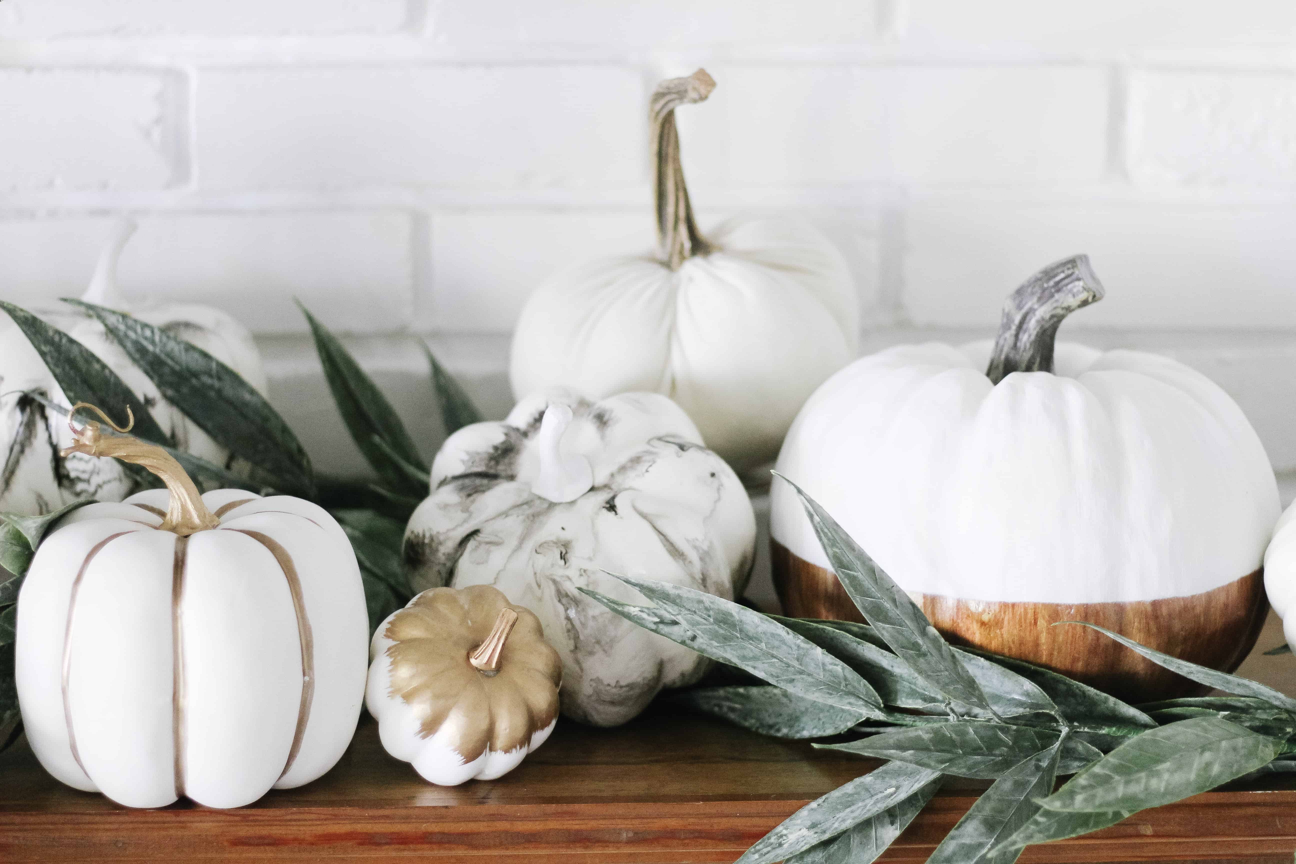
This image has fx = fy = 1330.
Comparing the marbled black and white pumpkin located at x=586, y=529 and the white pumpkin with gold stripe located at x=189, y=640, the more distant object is the marbled black and white pumpkin.
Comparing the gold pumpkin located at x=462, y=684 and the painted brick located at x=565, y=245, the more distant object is the painted brick.
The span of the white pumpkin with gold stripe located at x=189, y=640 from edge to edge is 110 mm.
